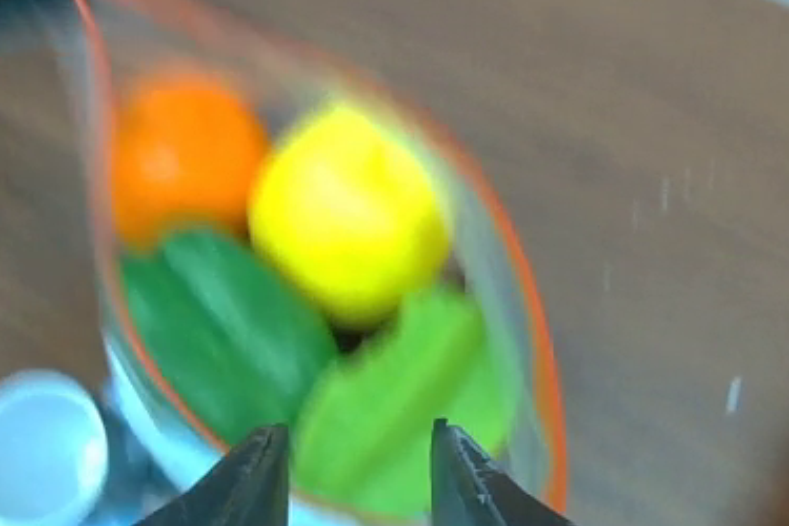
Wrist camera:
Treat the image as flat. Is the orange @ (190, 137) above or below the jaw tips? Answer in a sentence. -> In the image, the orange @ (190, 137) is above the jaw tips.
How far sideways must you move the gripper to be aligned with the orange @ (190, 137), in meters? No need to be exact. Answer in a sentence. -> The TCP must translate sideways to align with the orange @ (190, 137), by 0.06 m to the left.
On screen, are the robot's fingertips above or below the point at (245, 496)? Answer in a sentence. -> The robot's fingertips appear above the point at (245, 496) in the 2D image.
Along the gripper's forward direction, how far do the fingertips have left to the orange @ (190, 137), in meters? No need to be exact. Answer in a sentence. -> Only counting the approach direction, the orange @ (190, 137) is forward of the fingertip plane by 0.18 m.
